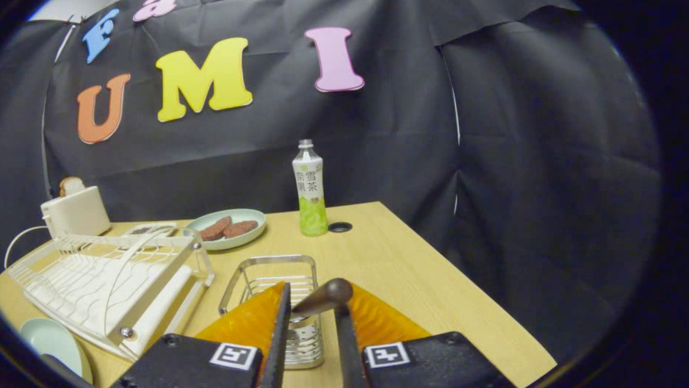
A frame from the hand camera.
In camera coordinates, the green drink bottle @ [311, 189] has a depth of 44 cm.
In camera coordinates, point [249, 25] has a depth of 58 cm.
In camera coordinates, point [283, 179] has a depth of 74 cm.
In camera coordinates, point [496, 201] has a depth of 64 cm.
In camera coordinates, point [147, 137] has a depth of 58 cm.
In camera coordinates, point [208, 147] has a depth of 66 cm.
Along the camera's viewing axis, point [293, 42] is 64 cm out.
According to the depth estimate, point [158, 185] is 63 cm from the camera.
